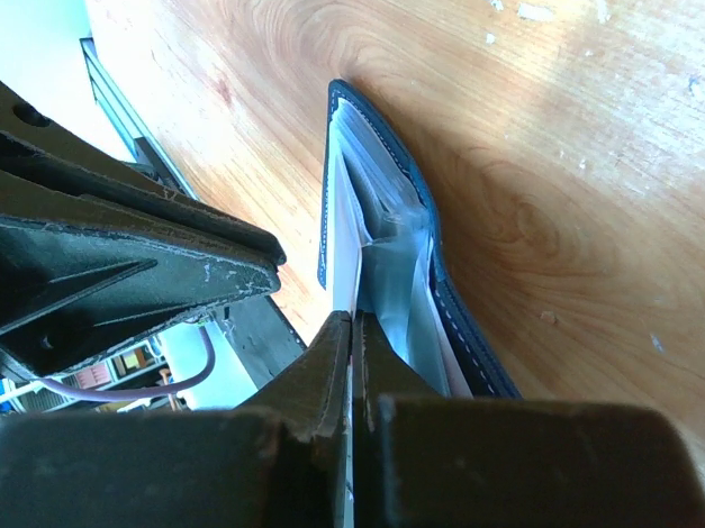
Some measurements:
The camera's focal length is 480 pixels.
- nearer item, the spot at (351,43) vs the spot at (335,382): the spot at (335,382)
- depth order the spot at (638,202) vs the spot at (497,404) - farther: the spot at (638,202)
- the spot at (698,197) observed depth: 4 inches
